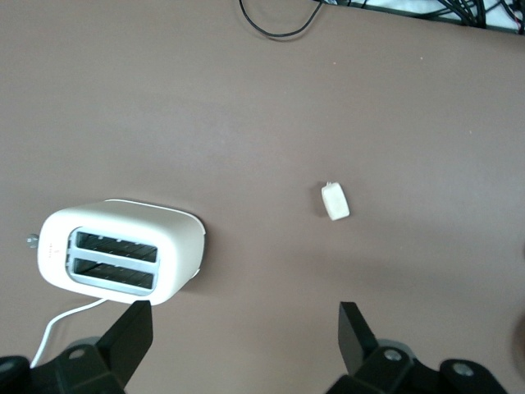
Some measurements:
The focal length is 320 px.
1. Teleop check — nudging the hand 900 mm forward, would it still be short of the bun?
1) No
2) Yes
1) No
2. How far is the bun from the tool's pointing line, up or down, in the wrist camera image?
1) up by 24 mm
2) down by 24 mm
1) up by 24 mm
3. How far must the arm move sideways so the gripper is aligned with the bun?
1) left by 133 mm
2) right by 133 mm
2) right by 133 mm
